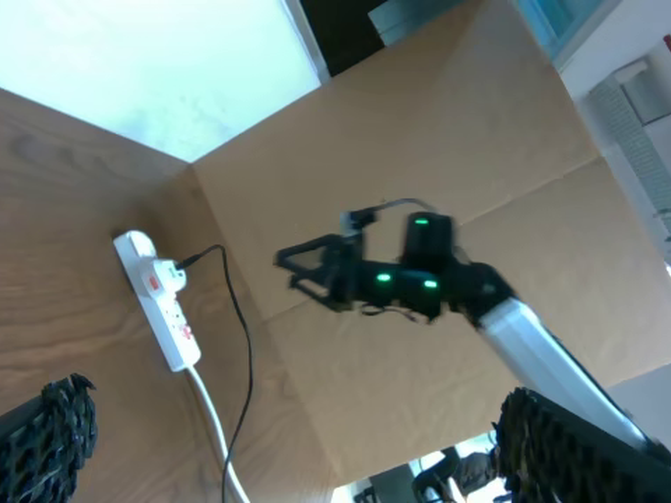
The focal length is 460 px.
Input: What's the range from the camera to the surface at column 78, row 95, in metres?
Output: 0.632 m
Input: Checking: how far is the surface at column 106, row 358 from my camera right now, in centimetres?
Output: 49.9 cm
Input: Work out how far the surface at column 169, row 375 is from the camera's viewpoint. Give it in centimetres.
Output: 60.1 cm
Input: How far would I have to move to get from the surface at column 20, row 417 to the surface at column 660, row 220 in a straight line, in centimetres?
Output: 351.7 cm
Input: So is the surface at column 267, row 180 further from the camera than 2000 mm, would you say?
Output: no
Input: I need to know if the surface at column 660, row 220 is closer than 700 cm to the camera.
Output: yes
